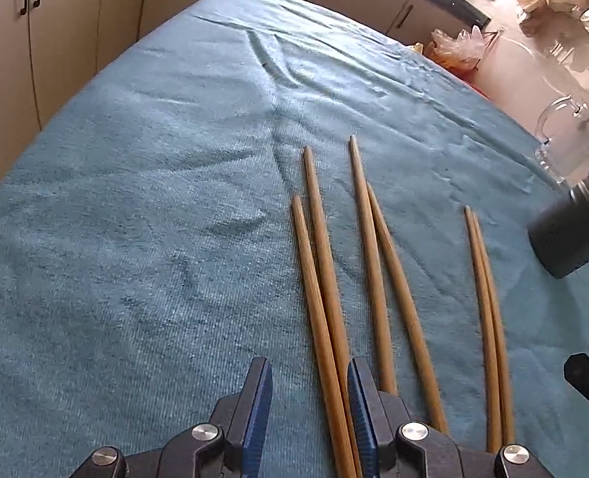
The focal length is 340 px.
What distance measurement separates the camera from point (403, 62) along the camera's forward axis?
43.6 centimetres

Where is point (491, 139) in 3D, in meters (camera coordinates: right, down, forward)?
(0.271, -0.147, 0.402)

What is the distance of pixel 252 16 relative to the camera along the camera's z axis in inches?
13.67

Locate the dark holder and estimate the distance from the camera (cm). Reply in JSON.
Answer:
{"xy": [578, 239], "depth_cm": 24.7}

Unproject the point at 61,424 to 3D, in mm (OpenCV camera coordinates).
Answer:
(-92, 68, 93)

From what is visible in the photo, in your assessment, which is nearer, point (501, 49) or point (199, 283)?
point (199, 283)

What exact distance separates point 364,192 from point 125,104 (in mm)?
171

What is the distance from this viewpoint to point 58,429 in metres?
0.091

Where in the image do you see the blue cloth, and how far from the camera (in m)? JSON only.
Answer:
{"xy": [94, 244], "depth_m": 0.139}

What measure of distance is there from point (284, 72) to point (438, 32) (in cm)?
117.3

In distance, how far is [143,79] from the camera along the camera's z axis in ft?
0.703

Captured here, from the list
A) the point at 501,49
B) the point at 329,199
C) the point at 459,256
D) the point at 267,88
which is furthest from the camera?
the point at 501,49

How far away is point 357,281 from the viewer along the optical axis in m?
0.182

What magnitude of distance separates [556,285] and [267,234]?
1.027 feet

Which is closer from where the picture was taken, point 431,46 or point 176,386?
point 176,386

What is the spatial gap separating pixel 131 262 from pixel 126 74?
16.2 cm

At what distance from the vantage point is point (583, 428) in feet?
0.609

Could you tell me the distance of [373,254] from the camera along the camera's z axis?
0.629ft

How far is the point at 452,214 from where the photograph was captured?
0.841 ft
